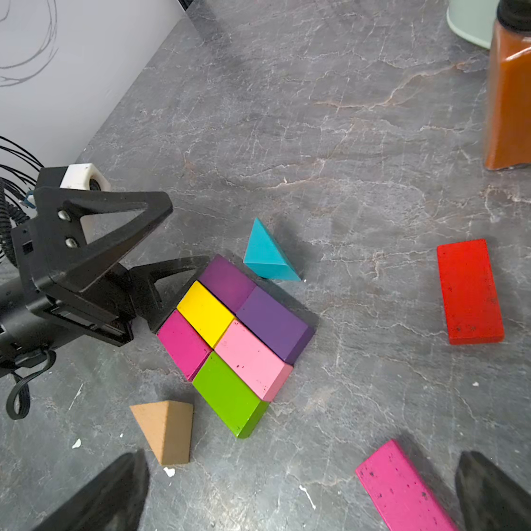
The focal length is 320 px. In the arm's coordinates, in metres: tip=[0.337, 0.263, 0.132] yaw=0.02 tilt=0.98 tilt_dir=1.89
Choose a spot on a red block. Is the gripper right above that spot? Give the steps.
Red block: at (465, 273)
Going straight down, the gripper lands at: (379, 461)
Error right in the image ≈ 0.065 m
Error up in the image ≈ 0.101 m
Image right, in the arm's axes = (cos(yaw), sin(yaw)) = (cos(0.02), sin(0.02)) = (1.000, 0.020)
Image up, in the arm's axes = (-sin(yaw), cos(yaw)) = (-0.020, 1.000)
Move = error right × image right + error up × image up = 0.065 × (1.000, 0.020) + 0.101 × (-0.020, 1.000) = (0.063, 0.102) m
Goal = tip + move = (0.337, 0.263) + (0.063, 0.102) = (0.400, 0.365) m
Length of the move = √(0.063² + 0.102²) = 0.120 m
Lined up (within 0.02 m)? 0.120 ≥ 0.02, so no
